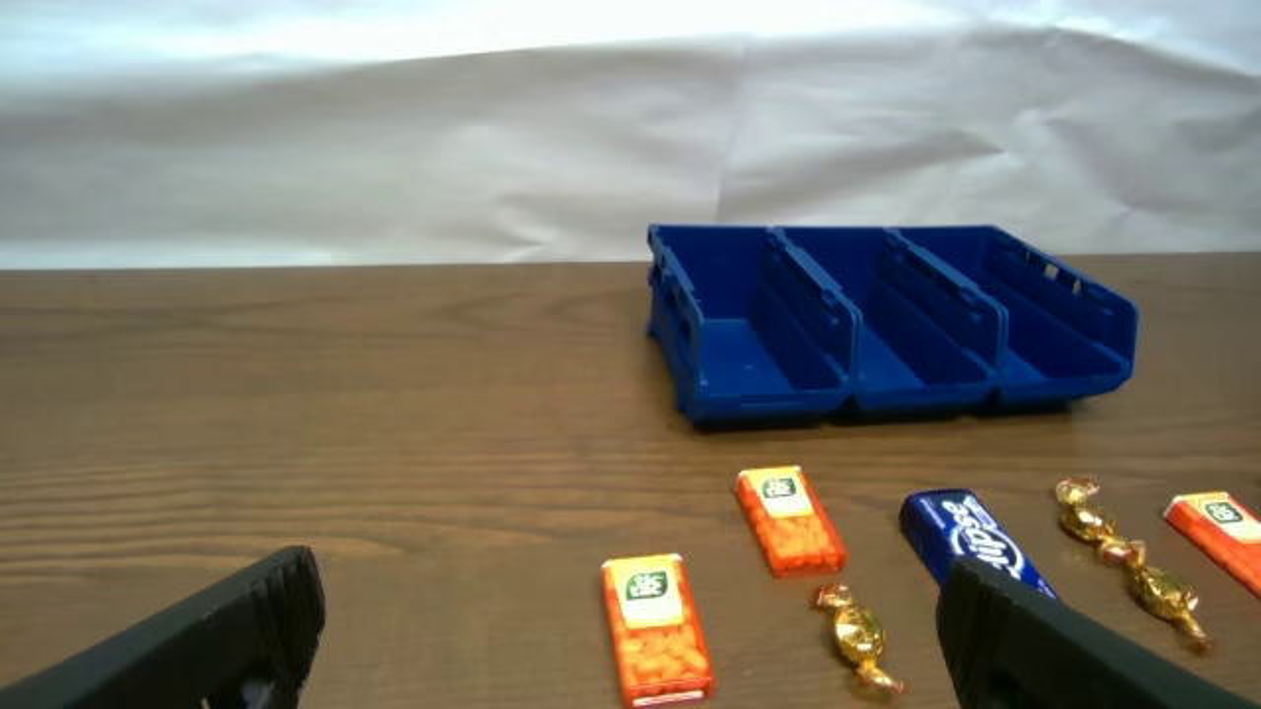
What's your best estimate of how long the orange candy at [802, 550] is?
Best guess, 2.4 inches.
